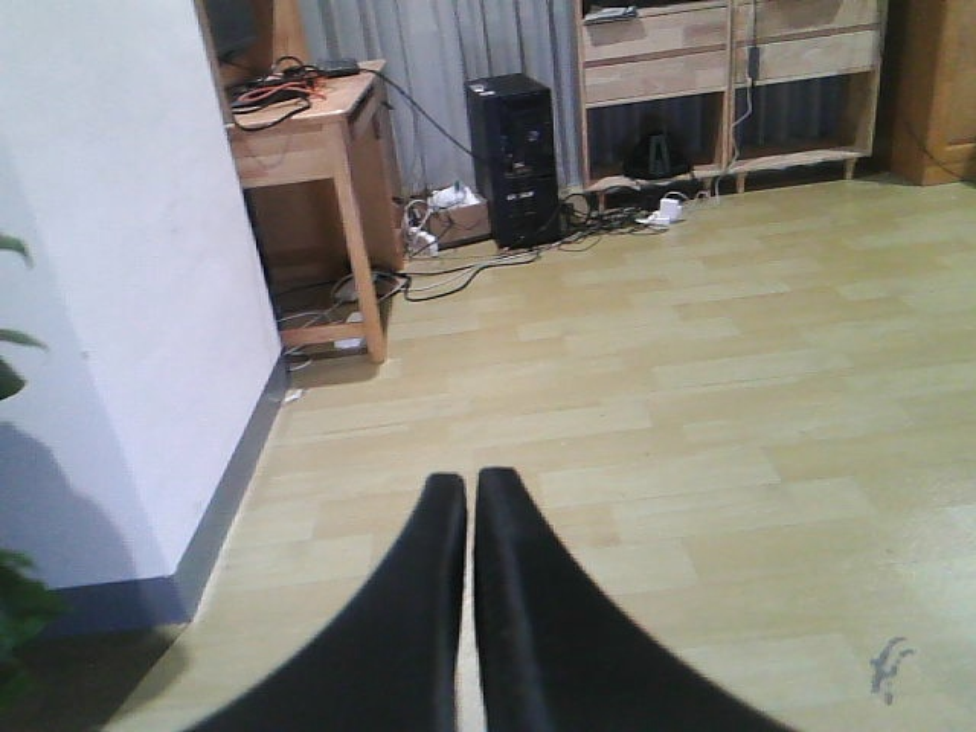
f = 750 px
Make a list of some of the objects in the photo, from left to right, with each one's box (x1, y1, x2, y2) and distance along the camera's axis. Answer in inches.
wooden desk: [229, 72, 403, 363]; 78.8 in
gray curtain: [302, 0, 581, 194]; 131.1 in
white power adapter: [409, 227, 439, 256]; 119.2 in
black computer tower: [467, 73, 560, 249]; 107.3 in
wooden shelf unit: [578, 0, 886, 191]; 115.3 in
wooden cabinet: [578, 0, 732, 186]; 116.5 in
black bag: [622, 131, 691, 180]; 123.5 in
white power adapter: [657, 197, 682, 224]; 117.8 in
wooden cabinet: [889, 0, 976, 185]; 113.3 in

